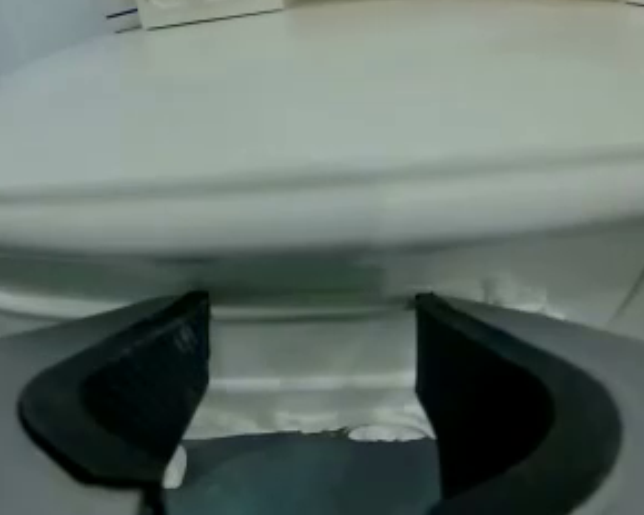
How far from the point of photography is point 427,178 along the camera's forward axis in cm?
6.9

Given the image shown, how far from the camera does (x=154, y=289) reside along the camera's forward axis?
0.093m

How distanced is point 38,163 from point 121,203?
0.214 feet

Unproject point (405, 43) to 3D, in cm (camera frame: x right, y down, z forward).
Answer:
(3.8, -8.8, 11.9)

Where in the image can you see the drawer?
[305, 394]

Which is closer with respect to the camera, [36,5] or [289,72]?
[289,72]

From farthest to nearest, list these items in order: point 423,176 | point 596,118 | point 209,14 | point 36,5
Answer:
point 36,5
point 209,14
point 596,118
point 423,176

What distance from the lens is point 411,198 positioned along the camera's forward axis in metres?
0.070

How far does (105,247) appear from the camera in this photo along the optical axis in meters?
0.078

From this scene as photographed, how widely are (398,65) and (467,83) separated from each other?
0.027 m

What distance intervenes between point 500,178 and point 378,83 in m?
0.054

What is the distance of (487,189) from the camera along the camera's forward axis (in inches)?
2.67

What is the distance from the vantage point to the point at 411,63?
0.106m

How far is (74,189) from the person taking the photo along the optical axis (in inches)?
2.95

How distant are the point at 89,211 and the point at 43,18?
0.697 meters

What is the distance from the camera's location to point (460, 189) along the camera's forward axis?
0.068 meters

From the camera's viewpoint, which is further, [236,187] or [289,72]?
[289,72]

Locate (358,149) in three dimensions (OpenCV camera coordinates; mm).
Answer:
(10, -27, 81)
